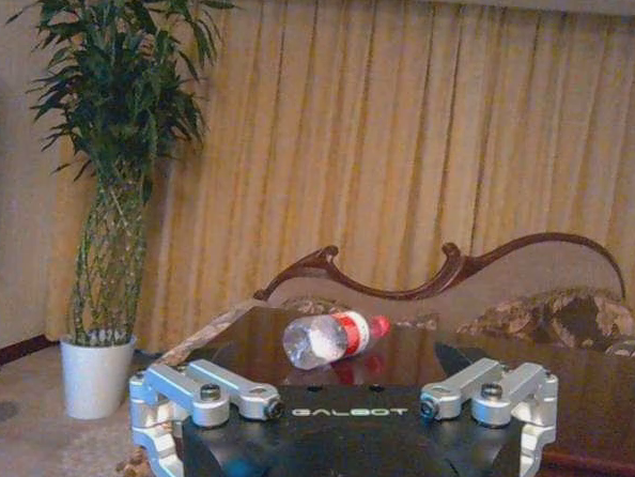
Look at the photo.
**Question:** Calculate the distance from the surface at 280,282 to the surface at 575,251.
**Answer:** 1.36 m.

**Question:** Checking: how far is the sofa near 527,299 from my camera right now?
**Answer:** 1.71 m.

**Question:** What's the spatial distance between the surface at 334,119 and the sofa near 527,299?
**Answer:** 1.45 m.

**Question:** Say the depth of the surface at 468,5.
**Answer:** 2.41 m.

